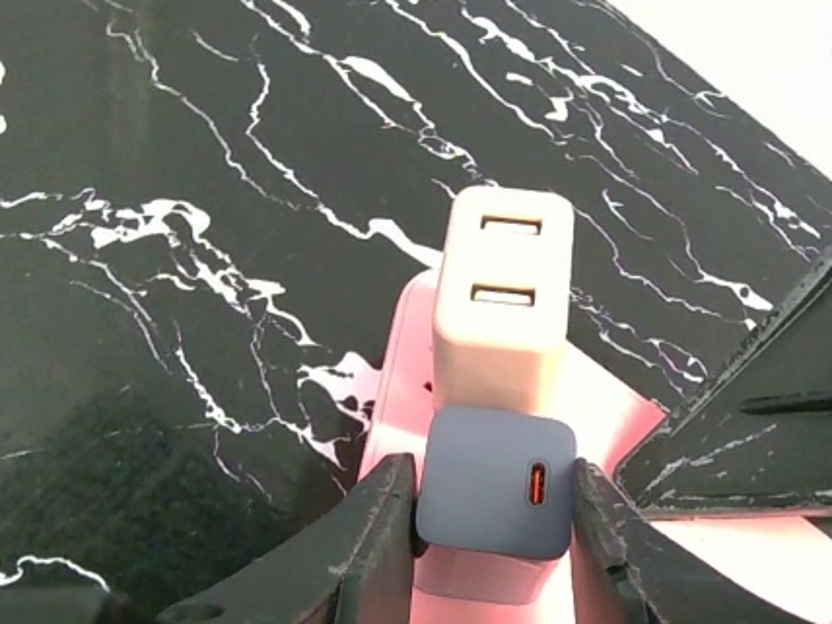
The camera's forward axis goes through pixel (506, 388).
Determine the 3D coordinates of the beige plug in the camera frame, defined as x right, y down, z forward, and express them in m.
(0.000, -0.021, 0.147)
